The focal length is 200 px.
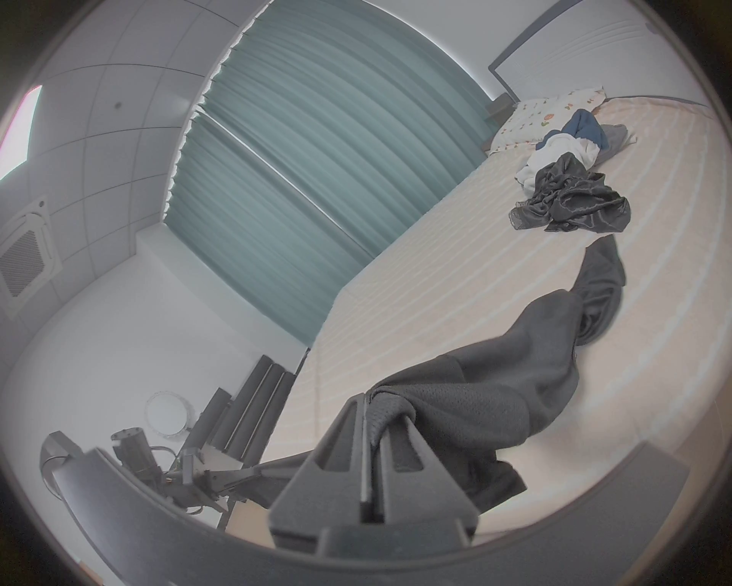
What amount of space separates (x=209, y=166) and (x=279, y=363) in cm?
245.1

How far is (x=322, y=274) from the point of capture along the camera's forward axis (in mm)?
2076

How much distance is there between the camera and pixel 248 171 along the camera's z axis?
1.54 m

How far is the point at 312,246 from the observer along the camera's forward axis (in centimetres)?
190.9

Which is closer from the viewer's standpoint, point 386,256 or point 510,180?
point 510,180

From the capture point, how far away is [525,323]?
24.7 centimetres

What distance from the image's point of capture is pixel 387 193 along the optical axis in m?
1.54

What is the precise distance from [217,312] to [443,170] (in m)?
2.85

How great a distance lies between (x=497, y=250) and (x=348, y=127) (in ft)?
5.07

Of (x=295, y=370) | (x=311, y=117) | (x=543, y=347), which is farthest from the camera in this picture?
(x=295, y=370)

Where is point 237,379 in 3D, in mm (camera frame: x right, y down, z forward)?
(-1453, 975, 1898)

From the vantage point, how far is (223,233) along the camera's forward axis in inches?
76.84

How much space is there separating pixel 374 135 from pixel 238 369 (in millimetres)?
2709

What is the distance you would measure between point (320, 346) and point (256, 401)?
59.94 inches

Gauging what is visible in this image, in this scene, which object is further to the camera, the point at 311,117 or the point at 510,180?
the point at 311,117

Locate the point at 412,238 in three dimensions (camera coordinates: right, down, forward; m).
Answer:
(0.278, -0.325, 1.128)

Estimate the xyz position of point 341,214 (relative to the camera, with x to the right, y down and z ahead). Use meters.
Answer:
(-0.219, -0.713, 1.696)

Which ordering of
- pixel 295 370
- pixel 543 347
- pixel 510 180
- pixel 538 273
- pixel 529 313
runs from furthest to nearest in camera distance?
pixel 295 370, pixel 510 180, pixel 538 273, pixel 529 313, pixel 543 347

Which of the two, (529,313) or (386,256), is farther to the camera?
(386,256)

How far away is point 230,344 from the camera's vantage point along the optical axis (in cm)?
203.5

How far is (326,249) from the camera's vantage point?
1.91 m

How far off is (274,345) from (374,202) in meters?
2.11

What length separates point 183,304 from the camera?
1.81 metres
